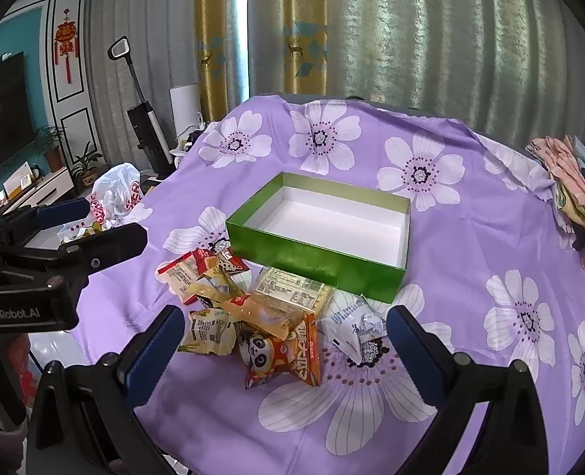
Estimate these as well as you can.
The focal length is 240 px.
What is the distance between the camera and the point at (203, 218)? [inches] 18.5
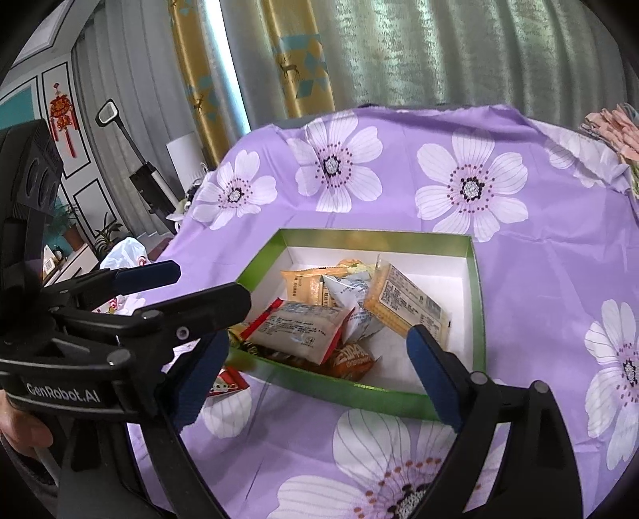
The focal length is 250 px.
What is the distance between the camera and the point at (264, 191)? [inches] 23.7
